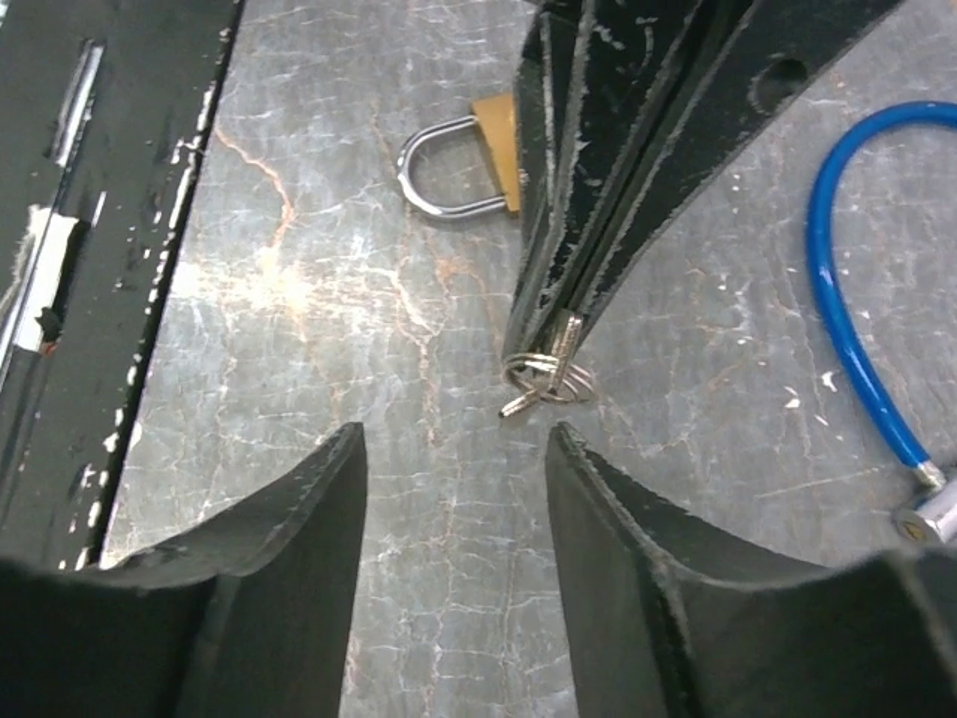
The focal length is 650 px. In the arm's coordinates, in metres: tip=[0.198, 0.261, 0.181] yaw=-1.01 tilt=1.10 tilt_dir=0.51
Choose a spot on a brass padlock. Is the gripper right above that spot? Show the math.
Brass padlock: pixel (491, 115)
Spot straight below the gripper: (419, 469)
Offset right in the picture ≈ 0.034 m
Offset up in the picture ≈ 0.185 m
Picture right, in the arm's axes = (cos(yaw), sin(yaw)) = (cos(-1.01), sin(-1.01)) = (0.532, -0.847)
Picture up, in the arm's axes = (-sin(yaw), cos(yaw)) = (0.847, 0.532)
Move = offset right × picture right + offset up × picture up = 0.034 × (0.532, -0.847) + 0.185 × (0.847, 0.532) = (0.175, 0.070) m
Goal = tip + move = (0.198, 0.261) + (0.175, 0.070) = (0.373, 0.331) m
Length of the move = √(0.175² + 0.070²) = 0.188 m
Lined up (within 0.02 m)? 0.188 ≥ 0.02, so no
